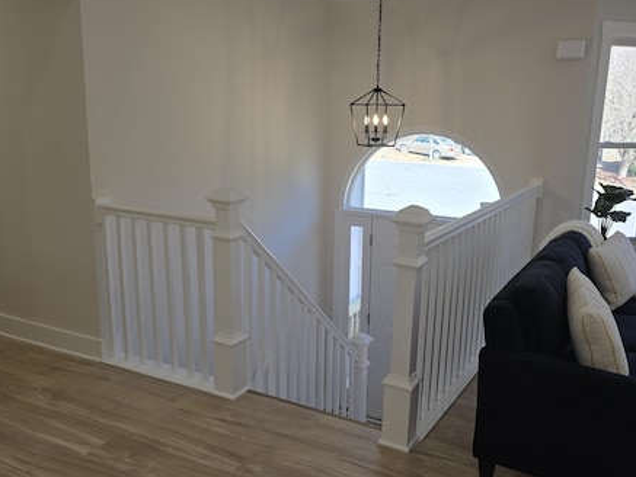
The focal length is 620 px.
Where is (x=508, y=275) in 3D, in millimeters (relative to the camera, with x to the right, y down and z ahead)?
(1438, 280, 4661)

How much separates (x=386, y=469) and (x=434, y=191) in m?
4.01

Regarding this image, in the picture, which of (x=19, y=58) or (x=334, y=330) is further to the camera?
(x=334, y=330)

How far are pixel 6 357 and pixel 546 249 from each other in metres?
3.25

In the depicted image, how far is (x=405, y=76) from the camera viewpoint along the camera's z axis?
5.88m

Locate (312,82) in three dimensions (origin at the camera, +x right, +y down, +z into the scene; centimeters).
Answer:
(-5, -150, 598)

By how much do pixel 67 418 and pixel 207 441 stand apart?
0.75 m

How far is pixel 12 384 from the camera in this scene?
341 centimetres

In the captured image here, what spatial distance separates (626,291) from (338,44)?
145 inches

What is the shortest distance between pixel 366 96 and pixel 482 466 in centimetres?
418

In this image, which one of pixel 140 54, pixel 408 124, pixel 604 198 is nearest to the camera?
pixel 140 54

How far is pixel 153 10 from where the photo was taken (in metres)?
3.91

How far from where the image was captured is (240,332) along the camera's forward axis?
3402 mm

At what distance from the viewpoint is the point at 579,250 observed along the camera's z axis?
364 centimetres

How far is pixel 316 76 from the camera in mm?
6043

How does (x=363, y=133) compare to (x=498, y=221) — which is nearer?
(x=498, y=221)

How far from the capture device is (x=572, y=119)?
17.2 feet

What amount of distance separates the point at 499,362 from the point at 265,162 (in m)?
3.37

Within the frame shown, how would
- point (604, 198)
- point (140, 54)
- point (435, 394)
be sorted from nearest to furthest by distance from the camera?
point (435, 394), point (140, 54), point (604, 198)

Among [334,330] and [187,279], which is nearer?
[187,279]

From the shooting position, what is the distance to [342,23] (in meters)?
6.05

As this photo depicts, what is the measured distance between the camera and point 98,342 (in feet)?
12.3

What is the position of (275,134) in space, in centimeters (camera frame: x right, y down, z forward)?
(-37, -92, 549)
